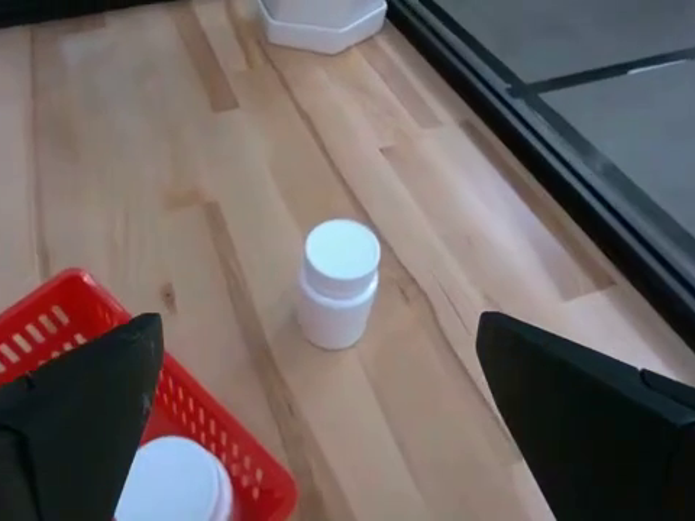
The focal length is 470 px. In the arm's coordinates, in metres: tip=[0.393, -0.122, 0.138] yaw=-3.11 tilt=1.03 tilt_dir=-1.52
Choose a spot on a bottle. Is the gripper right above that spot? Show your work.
Bottle: pixel (338, 280)
Where the gripper would land: (322, 488)
Error right in the image ≈ 0.009 m
Error up in the image ≈ 0.072 m
Image right, in the arm's axes = (cos(yaw), sin(yaw)) = (cos(-3.11), sin(-3.11)) = (-1.000, -0.032)
Image up, in the arm's axes = (-sin(yaw), cos(yaw)) = (0.032, -1.000)
Move = error right · image right + error up · image up = 0.009 · (-1.000, -0.032) + 0.072 · (0.032, -1.000) = (-0.007, -0.072) m
Target = tip + move = (0.393, -0.122) + (-0.007, -0.072) = (0.386, -0.194) m
Distance to move = √((-0.007)² + (-0.072)²) = 0.072 m
Lined up (within 0.02 m)? 0.072 ≥ 0.02, so no
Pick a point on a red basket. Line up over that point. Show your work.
Red basket: pixel (70, 310)
Where the gripper would land: (322, 488)
Error right in the image ≈ -0.125 m
Error up in the image ≈ 0.073 m
Image right, in the arm's axes = (cos(yaw), sin(yaw)) = (cos(-3.11), sin(-3.11)) = (-1.000, -0.032)
Image up, in the arm's axes = (-sin(yaw), cos(yaw)) = (0.032, -1.000)
Move = error right · image right + error up · image up = -0.125 · (-1.000, -0.032) + 0.073 · (0.032, -1.000) = (0.127, -0.069) m
Target = tip + move = (0.393, -0.122) + (0.127, -0.069) = (0.520, -0.191) m
Distance to move = √(0.127² + (-0.069)²) = 0.145 m
Lined up before moving (within 0.02 m)? 0.145 ≥ 0.02, so no
